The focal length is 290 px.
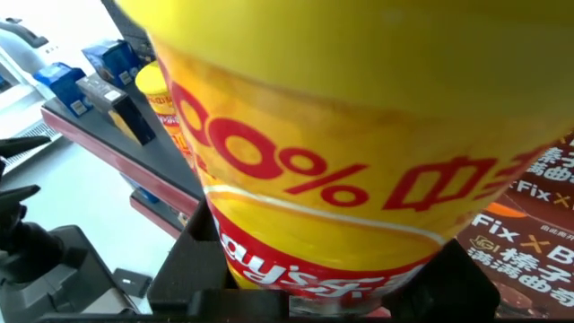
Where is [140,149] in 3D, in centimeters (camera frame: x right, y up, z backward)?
(-30.5, 2.4, -60.8)

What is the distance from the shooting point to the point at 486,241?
0.703 ft

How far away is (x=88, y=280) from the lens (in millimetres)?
508

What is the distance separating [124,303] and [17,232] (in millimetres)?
206

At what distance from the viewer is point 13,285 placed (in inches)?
20.05

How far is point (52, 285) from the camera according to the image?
0.51 m

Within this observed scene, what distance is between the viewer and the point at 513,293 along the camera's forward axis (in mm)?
239

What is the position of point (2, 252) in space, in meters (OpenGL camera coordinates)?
(-0.459, -0.148, -0.468)

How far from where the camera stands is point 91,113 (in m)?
0.72

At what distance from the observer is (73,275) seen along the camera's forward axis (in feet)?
1.69

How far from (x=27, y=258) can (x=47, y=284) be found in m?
0.06

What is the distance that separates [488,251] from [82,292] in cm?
59.2

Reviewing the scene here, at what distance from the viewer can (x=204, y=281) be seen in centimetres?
7.4

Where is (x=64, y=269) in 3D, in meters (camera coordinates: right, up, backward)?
(-0.402, -0.197, -0.522)

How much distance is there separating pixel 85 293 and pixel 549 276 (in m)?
0.62

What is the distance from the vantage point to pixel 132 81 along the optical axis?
0.67 metres
